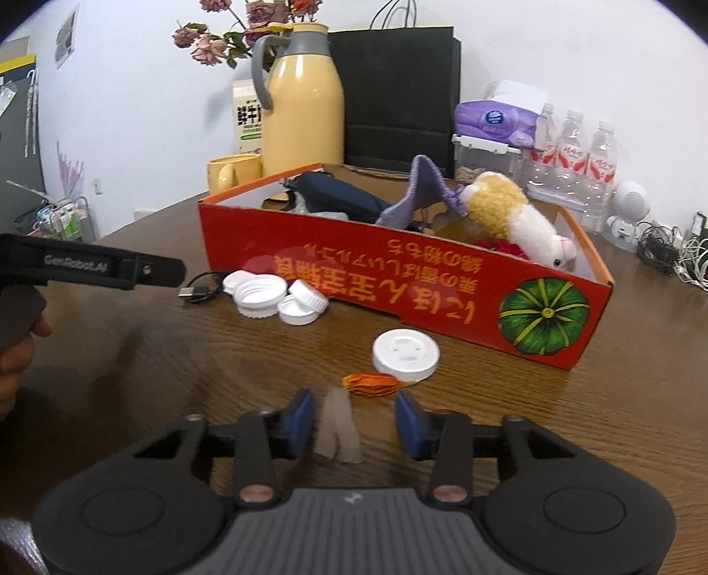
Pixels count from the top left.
1. distance camera point (547, 148)
453 millimetres
2. Compared to point (395, 372), how much farther from the lens is point (268, 117)?
247 millimetres
3. hey which is further back, point (457, 129) or point (363, 475)
point (457, 129)
4. Identify whichever of point (448, 250) and point (107, 225) lies farther from the camera.
point (107, 225)
